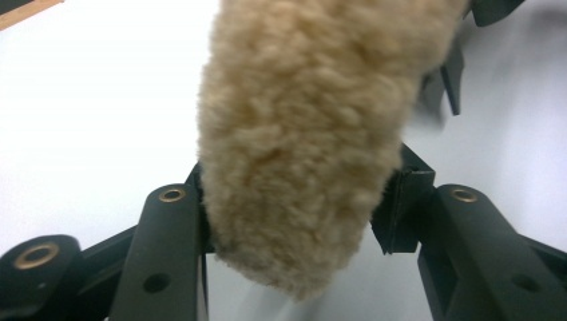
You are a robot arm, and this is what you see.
The range from the camera to the fleece at (301,134) is 6.2 centimeters.
In this photo, of point (46,222) and point (218,201), the one closer to the camera is point (218,201).
From the lens, point (482,197) is about 7.4 centimeters away.
Relative to point (122,80), point (110,42) is further back by 3.8 centimeters.
Straight-line distance, the fleece at (301,134) to point (218,201): 2.8 centimeters.
Between point (503,113) and point (122,80), the distance is 25.8 centimeters.
From point (78,48) to point (110,42) it is 2.7 centimeters.
